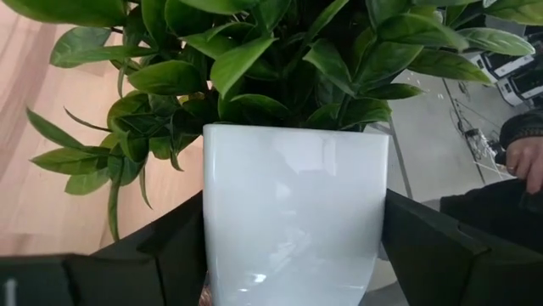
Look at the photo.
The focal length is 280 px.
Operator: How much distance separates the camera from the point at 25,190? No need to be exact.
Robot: It's 32 cm away.
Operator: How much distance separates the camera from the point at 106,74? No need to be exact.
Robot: It's 42 cm away.
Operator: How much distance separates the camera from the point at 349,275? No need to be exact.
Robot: It's 9 cm away.
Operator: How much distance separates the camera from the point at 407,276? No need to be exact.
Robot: It's 8 cm away.
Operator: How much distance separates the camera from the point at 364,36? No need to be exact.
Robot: It's 9 cm away.
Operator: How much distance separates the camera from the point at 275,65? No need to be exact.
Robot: It's 10 cm away.
